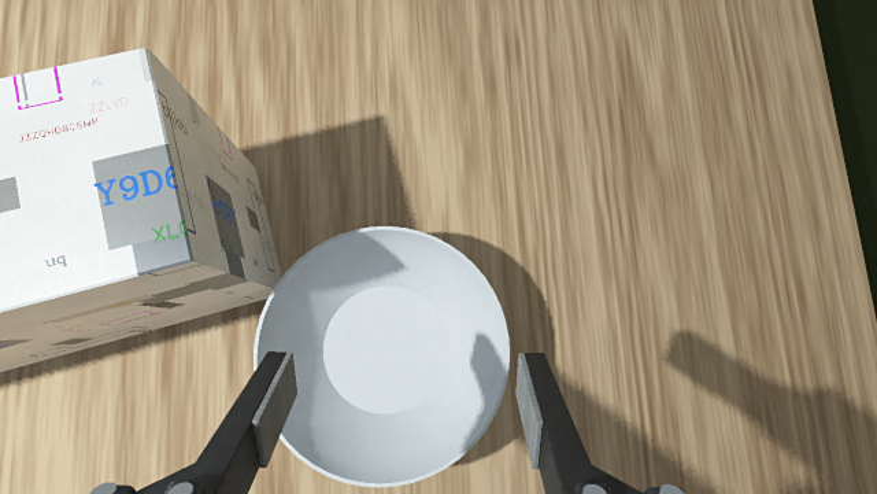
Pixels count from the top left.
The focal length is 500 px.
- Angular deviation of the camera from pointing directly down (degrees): 11 degrees
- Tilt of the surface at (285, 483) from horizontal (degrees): 0 degrees
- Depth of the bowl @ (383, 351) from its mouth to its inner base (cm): 4.3 cm
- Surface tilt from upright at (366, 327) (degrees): 90 degrees
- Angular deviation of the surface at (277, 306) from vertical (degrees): 20 degrees
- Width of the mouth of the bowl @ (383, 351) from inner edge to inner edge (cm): 11.6 cm
